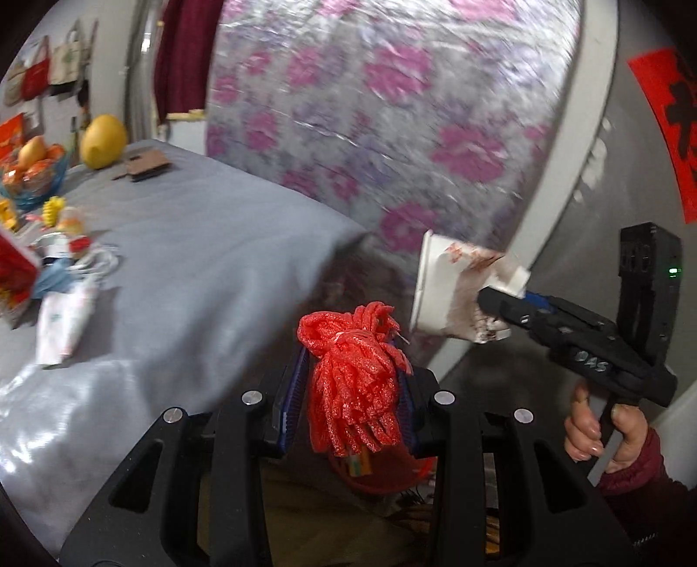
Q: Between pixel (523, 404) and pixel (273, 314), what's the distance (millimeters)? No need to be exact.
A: 780 mm
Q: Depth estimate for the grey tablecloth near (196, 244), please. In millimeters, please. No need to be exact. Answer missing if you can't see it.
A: 249 mm
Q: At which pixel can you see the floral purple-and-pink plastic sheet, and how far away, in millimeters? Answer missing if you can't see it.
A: (392, 109), 369 mm
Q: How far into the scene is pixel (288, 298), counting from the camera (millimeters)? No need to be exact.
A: 235 mm
